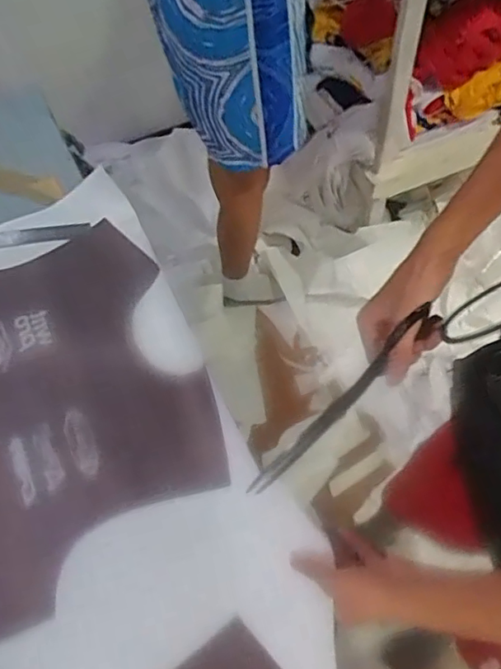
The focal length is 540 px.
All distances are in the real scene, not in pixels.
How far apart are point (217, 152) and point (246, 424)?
66.9 centimetres

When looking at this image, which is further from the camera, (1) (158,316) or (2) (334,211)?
(2) (334,211)

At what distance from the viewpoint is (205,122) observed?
110.5 centimetres

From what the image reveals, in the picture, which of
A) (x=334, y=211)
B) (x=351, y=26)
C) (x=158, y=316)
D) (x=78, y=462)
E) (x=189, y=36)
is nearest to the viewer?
(x=78, y=462)

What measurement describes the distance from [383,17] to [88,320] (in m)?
1.110

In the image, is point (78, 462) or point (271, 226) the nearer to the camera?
point (78, 462)

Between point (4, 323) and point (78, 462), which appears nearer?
point (78, 462)

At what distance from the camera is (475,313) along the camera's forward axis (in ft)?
4.906

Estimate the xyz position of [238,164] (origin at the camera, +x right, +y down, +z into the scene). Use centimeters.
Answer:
(-2.2, -33.0, 116.3)

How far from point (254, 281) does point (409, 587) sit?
1.214 m

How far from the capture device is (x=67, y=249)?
0.823m

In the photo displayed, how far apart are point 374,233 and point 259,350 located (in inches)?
17.62

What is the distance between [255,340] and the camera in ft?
4.978

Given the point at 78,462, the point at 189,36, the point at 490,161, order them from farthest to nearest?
the point at 189,36 → the point at 78,462 → the point at 490,161

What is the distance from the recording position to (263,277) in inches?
62.44

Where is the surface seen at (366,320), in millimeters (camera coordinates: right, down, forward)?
(109, -9, 513)

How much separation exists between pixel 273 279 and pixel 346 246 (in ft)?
0.739

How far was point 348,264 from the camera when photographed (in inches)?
60.61

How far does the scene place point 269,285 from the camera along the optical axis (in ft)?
5.206

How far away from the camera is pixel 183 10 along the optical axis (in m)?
0.941

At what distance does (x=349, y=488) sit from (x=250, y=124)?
0.820 metres

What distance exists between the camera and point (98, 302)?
0.770 meters

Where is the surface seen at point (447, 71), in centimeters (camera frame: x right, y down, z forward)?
(46.6, -59.9, 137.0)
